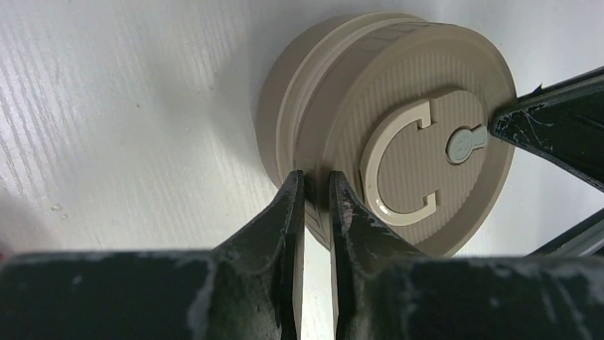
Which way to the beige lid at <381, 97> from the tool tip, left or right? Right
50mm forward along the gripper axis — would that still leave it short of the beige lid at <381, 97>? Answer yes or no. No
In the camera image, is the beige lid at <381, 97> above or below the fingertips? Above
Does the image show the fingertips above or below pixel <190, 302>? Above
